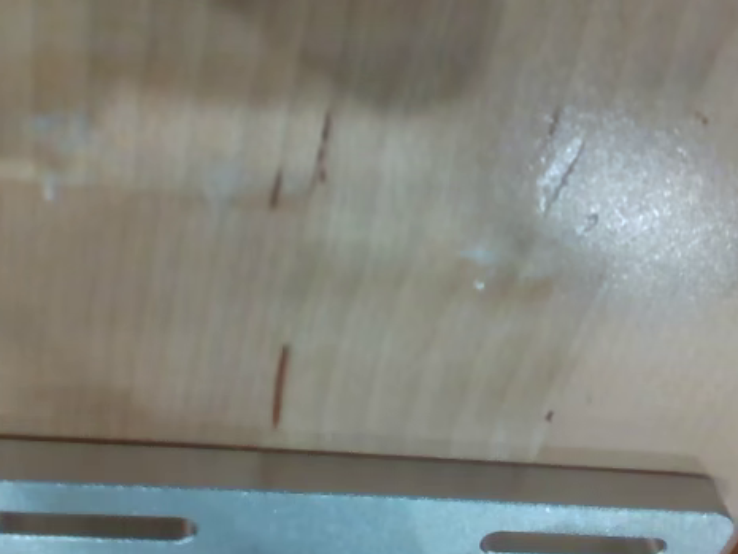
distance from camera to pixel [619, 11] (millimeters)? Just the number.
105

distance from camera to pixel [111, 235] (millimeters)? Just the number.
116

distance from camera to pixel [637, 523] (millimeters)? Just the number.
150

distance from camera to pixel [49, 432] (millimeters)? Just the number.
134

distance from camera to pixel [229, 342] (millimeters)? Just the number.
127

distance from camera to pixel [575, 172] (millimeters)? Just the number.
117

